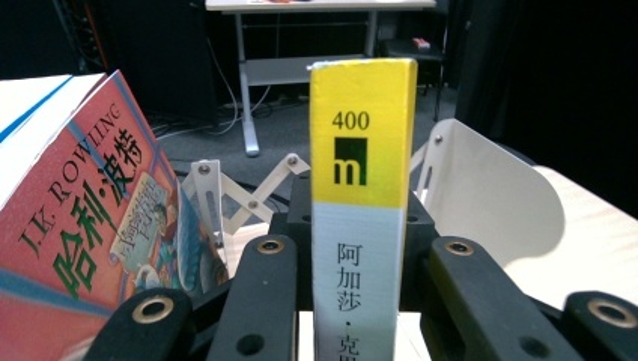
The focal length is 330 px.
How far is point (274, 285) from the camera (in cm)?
6.3
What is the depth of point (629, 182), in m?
1.023
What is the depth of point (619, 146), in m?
1.039
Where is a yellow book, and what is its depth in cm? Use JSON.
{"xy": [361, 89], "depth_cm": 5.6}
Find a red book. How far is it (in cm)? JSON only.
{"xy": [104, 238], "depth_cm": 15.2}
